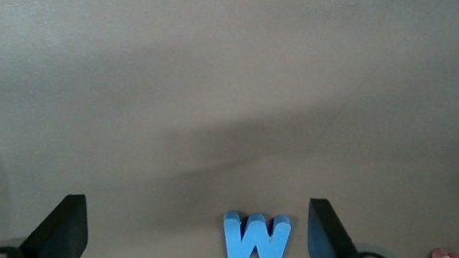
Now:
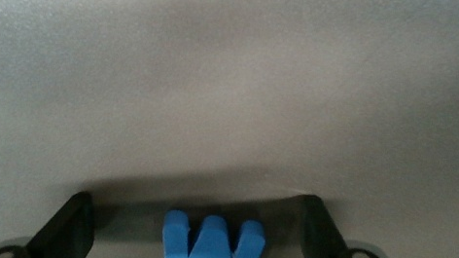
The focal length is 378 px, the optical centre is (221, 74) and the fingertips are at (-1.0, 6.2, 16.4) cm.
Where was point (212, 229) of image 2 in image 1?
[255, 222]
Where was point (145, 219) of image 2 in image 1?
[210, 216]
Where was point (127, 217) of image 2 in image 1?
[195, 214]
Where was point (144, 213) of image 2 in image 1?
[208, 212]
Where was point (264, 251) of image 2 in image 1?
[291, 235]
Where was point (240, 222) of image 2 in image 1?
[274, 215]
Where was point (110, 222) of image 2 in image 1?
[179, 217]
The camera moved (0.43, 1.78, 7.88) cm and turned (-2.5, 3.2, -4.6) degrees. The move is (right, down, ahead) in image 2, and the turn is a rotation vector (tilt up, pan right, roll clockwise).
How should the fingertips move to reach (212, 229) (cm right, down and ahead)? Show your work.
Match in image 1: (255, 222)
Lens distortion: small
Corrected for the turn = (255, 222) rotated by (2.5, -3.2, 4.6) degrees = (222, 204)
Disparity in y = 204 - 229 = -25 px
Pixels from centre = 204 - 74 = 130 px
Depth = (focal length * move down - pixels from centre * move ahead) / disparity = (378 * 1.78 - 130 * 7.88) / (-25) = (672.84 - 1024.4) / (-25) = -351.56 / (-25) = 14.1 cm
Right of the camera = (x - centre x) * depth / focal length = (212 - 221) * 14.1 / 378 = -0.3 cm
Down from the camera = (y - centre y) * depth / focal length = (229 - 74) * 14.1 / 378 = 5.8 cm
From the fingertips = (right, down, depth) - fingertips = (-0.3, 5.8, 14.1) - (-1.0, 6.2, 16.4) = (0.7, -0.4, -2.3) cm
Is that point where the fingertips would close? yes
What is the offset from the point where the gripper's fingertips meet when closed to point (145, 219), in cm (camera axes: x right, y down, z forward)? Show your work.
Match in image 1: (210, 216)
Lens distortion: small
Corrected for the turn = (210, 216) rotated by (2.5, -3.2, 4.6) degrees = (179, 196)
Disparity in x = 179 - 145 = 34 px
Pixels from centre = 179 - 221 = -42 px
Depth = (focal length * move right - pixels from centre * move ahead) / disparity = (378 * 0.43 - (-42) * 7.88) / 34 = (162.54 - (-330.96)) / 34 = 493.5 / 34 = 14.5 cm
Right of the camera = (x - centre x) * depth / focal length = (145 - 221) * 14.5 / 378 = -2.9 cm
Down from the camera = (y - centre y) * depth / focal length = (219 - 74) * 14.5 / 378 = 5.6 cm
From the fingertips = (right, down, depth) - fingertips = (-2.9, 5.6, 14.5) - (-1.0, 6.2, 16.4) = (-1.9, -0.6, -1.9) cm
Is that point where the fingertips would close? yes
